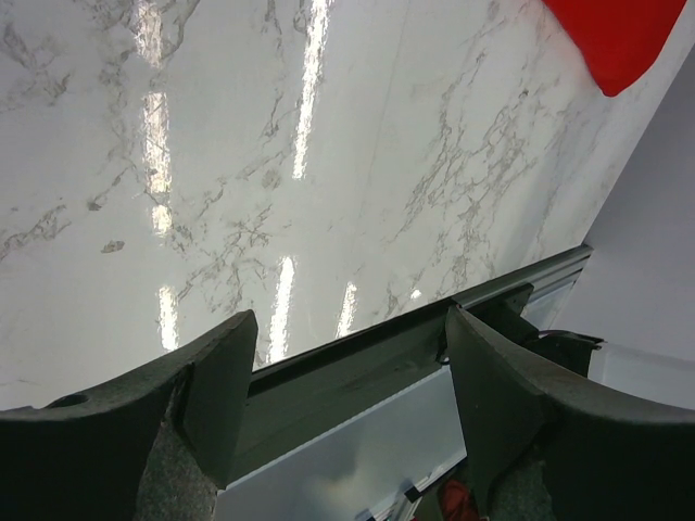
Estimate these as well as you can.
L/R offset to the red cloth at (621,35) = 249 mm right
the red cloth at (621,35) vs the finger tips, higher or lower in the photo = higher
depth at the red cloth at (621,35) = 387 mm
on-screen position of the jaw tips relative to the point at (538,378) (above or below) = above
